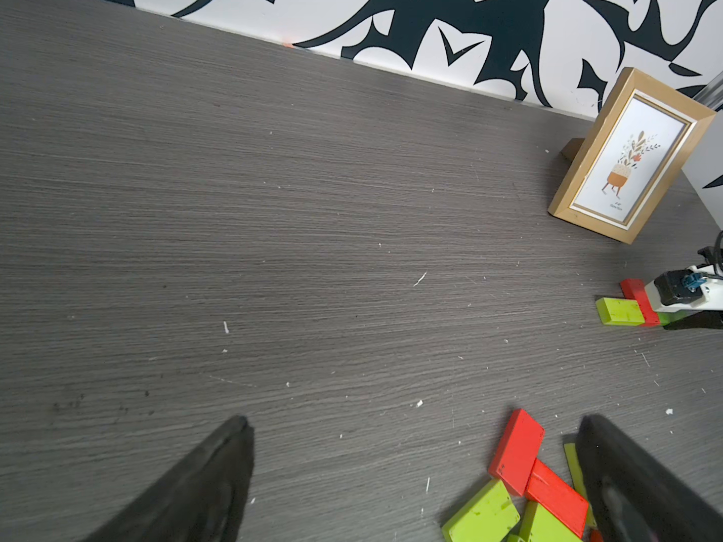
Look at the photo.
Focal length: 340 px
**How far am I from the lime green block at (486, 517), measured at the fingertips?
A. 15 cm
B. 24 cm
C. 6 cm
D. 9 cm**
B.

**how much left or right till im lined up with the red block at (520, 443)
A. right 10 cm
B. left 10 cm**
A.

**Determine the axial distance between the fingertips and the red block at (520, 443).
A. 13 cm
B. 3 cm
C. 5 cm
D. 8 cm**
A.

